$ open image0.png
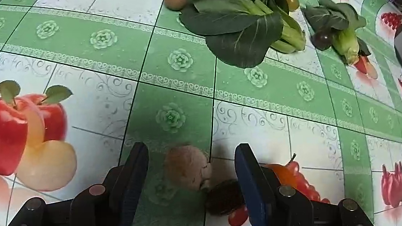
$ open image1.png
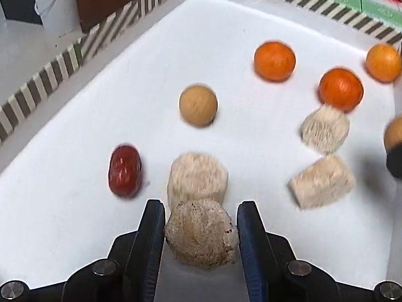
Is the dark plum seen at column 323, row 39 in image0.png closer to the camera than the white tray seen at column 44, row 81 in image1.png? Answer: No.
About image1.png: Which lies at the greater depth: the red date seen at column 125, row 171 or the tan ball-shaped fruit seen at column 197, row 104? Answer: tan ball-shaped fruit
